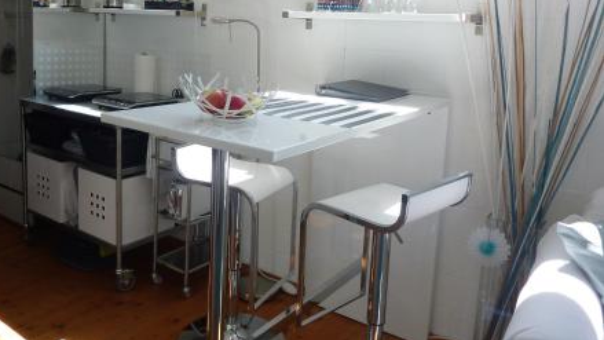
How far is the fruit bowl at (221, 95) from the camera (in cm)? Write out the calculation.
Opposite edges: (178, 78), (261, 108)
True size ≈ 23.6 cm
Apparent size = √((261 − 178)² + (108 − 78)²) = 88 px
Focal length ≈ 590 px
Depth = focal length × true size / apparent size = 590 × 23.6 / 88 = 158.2 cm
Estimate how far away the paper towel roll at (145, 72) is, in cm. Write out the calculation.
Opposite edges: (145, 52), (144, 92)
True size ≈ 21.6 cm
Apparent size = √((145 − 144)² + (92 − 52)²) = 40 px
Depth = focal length × true size / apparent size = 590 × 21.6 / 40 = 318.6 cm
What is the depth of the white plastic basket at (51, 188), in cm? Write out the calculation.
Opposite edges: (29, 150), (74, 225)
True size ≈ 45.1 cm
Apparent size = √((74 − 29)² + (225 − 150)²) = 87 px
Depth = focal length × true size / apparent size = 590 × 45.1 / 87 = 305.9 cm
